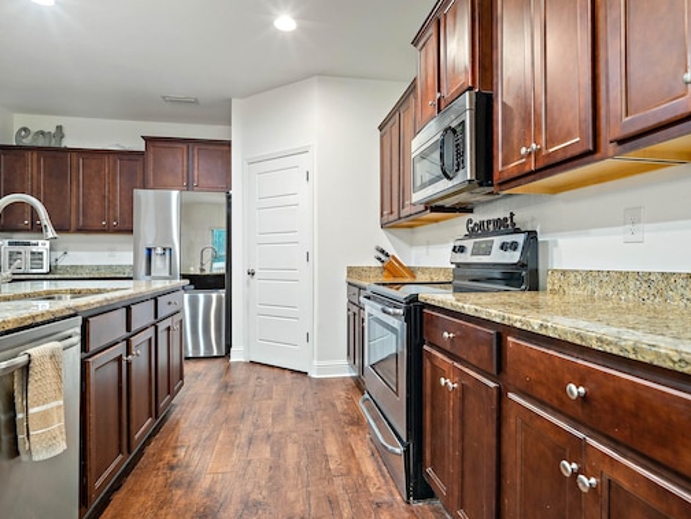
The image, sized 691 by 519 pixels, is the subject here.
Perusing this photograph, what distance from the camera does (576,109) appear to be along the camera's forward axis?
1.39 metres

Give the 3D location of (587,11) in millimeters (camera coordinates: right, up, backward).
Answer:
(759, 775, -1323)

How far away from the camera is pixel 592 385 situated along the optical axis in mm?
857

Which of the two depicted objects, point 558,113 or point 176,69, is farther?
point 176,69

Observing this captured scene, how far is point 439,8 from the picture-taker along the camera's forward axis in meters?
2.22

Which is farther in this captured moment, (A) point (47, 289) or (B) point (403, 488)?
(A) point (47, 289)

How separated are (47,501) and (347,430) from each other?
1631 mm

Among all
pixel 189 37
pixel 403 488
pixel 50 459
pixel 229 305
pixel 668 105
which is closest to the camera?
pixel 668 105

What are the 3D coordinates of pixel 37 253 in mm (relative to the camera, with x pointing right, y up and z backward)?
(-3559, 70, -4950)

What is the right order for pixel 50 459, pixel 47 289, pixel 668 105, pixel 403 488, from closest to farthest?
pixel 668 105, pixel 50 459, pixel 403 488, pixel 47 289

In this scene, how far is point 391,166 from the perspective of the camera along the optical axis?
3599 millimetres

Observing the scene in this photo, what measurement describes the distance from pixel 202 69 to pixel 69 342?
10.7 ft

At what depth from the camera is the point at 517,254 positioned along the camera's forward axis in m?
1.99

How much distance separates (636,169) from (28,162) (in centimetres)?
590

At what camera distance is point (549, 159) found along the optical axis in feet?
4.97

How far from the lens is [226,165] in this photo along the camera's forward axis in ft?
16.4

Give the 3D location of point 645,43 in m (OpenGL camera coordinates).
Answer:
(0.80, 0.58, -1.12)

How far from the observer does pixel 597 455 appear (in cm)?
85

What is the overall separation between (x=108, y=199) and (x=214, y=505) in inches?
172

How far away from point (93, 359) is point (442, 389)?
1325 millimetres

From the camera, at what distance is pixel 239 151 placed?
14.6ft

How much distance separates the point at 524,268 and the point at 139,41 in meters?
3.41

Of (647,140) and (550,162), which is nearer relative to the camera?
(647,140)
